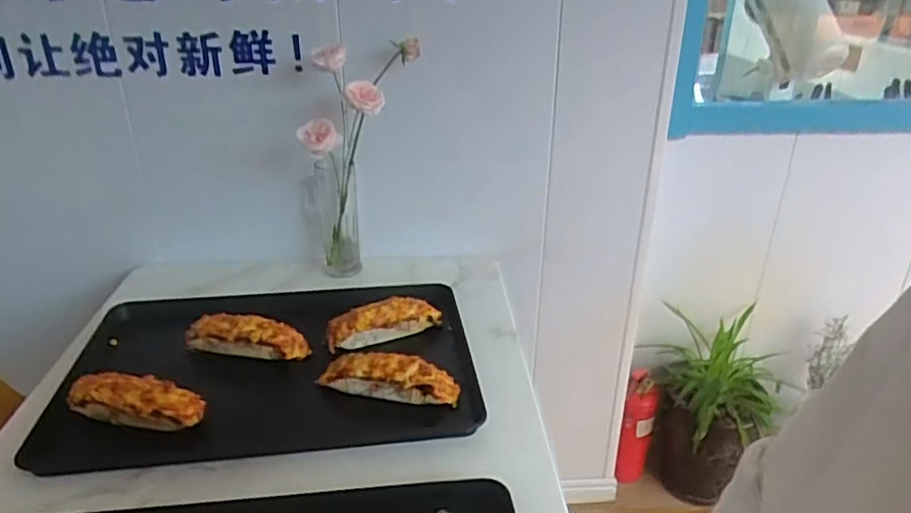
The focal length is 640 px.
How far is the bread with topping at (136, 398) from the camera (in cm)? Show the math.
Endpoints: (68, 391), (205, 411)
Physical size ≈ 19.5 cm
Apparent size = √((205 - 68)² + (411 - 391)²) = 138 px
Depth = focal length · physical size / apparent size = 640 · 19.5 / 138 = 90.4 cm
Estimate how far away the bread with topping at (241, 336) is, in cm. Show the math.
Endpoints: (185, 334), (310, 347)
Physical size ≈ 20.8 cm
Apparent size = √((310 - 185)² + (347 - 334)²) = 126 px
Depth = focal length · physical size / apparent size = 640 · 20.8 / 126 = 105.7 cm
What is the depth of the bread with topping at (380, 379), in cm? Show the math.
Endpoints: (325, 369), (461, 389)
Physical size ≈ 20.5 cm
Apparent size = √((461 - 325)² + (389 - 369)²) = 137 px
Depth = focal length · physical size / apparent size = 640 · 20.5 / 137 = 95.8 cm
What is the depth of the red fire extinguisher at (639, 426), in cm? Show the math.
Endpoints: (647, 369), (627, 483)
Physical size ≈ 30.9 cm
Apparent size = √((647 - 627)² + (483 - 369)²) = 116 px
Depth = focal length · physical size / apparent size = 640 · 30.9 / 116 = 170.5 cm
